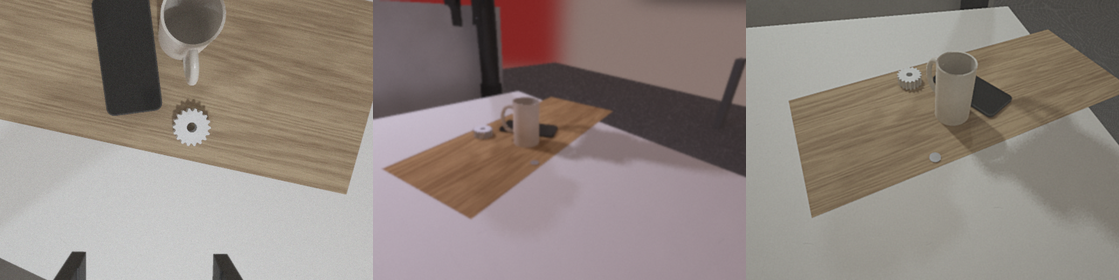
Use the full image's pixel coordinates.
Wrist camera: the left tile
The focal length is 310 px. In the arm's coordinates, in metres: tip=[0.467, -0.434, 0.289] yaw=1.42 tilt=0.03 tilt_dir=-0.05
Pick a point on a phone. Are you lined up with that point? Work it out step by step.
Phone: at (127, 53)
Going straight down, the gripper lands at: (150, 165)
Offset right in the image ≈ -0.033 m
Offset up in the image ≈ 0.153 m
Image right, in the arm's axes = (cos(yaw), sin(yaw)) = (cos(1.42), sin(1.42)) = (0.150, 0.989)
Image up, in the arm's axes = (-sin(yaw), cos(yaw)) = (-0.989, 0.150)
Move = offset right × image right + offset up × image up = -0.033 × (0.150, 0.989) + 0.153 × (-0.989, 0.150) = (-0.156, -0.010) m
New position = tip + move = (0.467, -0.434) + (-0.156, -0.010) = (0.311, -0.444) m
Distance to move = √((-0.156)² + (-0.010)²) = 0.156 m
Lined up (within 0.02 m)? 0.156 ≥ 0.02, so no
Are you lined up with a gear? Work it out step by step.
Gear: at (196, 132)
Going straight down, the gripper lands at: (150, 165)
Offset right in the image ≈ 0.060 m
Offset up in the image ≈ 0.050 m
Image right, in the arm's axes = (cos(yaw), sin(yaw)) = (cos(1.42), sin(1.42)) = (0.150, 0.989)
Image up, in the arm's axes = (-sin(yaw), cos(yaw)) = (-0.989, 0.150)
Move = offset right × image right + offset up × image up = 0.060 × (0.150, 0.989) + 0.050 × (-0.989, 0.150) = (-0.040, 0.067) m
New position = tip + move = (0.467, -0.434) + (-0.040, 0.067) = (0.427, -0.367) m
Distance to move = √((-0.040)² + 0.067²) = 0.078 m
Lined up (within 0.02 m)? 0.078 ≥ 0.02, so no
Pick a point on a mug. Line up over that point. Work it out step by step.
Mug: at (190, 24)
Going straight down, the gripper lands at: (150, 165)
Offset right in the image ≈ 0.051 m
Offset up in the image ≈ 0.193 m
Image right, in the arm's axes = (cos(yaw), sin(yaw)) = (cos(1.42), sin(1.42)) = (0.150, 0.989)
Image up, in the arm's axes = (-sin(yaw), cos(yaw)) = (-0.989, 0.150)
Move = offset right × image right + offset up × image up = 0.051 × (0.150, 0.989) + 0.193 × (-0.989, 0.150) = (-0.183, 0.079) m
New position = tip + move = (0.467, -0.434) + (-0.183, 0.079) = (0.284, -0.355) m
Distance to move = √((-0.183)² + 0.079²) = 0.199 m
Lined up already (within 0.02 m)? 0.199 ≥ 0.02, so no
